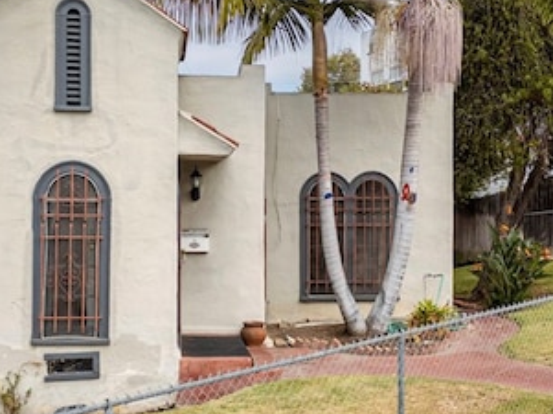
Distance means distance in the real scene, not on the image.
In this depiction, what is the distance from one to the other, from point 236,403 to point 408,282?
572 cm

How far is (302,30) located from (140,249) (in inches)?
232

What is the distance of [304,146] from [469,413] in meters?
7.02

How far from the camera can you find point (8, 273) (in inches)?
375

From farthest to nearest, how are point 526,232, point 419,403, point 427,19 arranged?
point 526,232 > point 427,19 > point 419,403

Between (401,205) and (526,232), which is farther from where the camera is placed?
(526,232)

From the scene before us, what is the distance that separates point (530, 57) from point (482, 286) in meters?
5.73

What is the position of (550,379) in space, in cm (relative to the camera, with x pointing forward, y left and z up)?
(942, -318, -201)

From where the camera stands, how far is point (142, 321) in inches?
383

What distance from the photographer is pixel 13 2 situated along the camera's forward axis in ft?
31.2

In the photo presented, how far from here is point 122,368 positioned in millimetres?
9672

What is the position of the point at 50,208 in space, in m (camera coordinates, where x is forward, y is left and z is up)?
(9.60, 2.77, -0.02)

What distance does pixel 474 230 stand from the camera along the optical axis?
22901 millimetres

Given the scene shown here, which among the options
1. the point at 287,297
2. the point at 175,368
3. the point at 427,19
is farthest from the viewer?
the point at 287,297

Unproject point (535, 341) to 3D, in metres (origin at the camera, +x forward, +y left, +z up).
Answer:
(11.67, -3.73, -1.94)

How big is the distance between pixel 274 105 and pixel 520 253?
5.39 meters

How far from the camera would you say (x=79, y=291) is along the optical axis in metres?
9.66

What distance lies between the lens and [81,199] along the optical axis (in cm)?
966

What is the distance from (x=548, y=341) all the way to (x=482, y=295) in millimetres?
3933

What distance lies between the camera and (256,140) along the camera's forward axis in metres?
12.5

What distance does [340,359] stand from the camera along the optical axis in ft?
36.7

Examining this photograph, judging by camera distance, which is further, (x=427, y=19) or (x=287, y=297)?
(x=287, y=297)

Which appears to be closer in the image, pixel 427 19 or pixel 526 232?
pixel 427 19
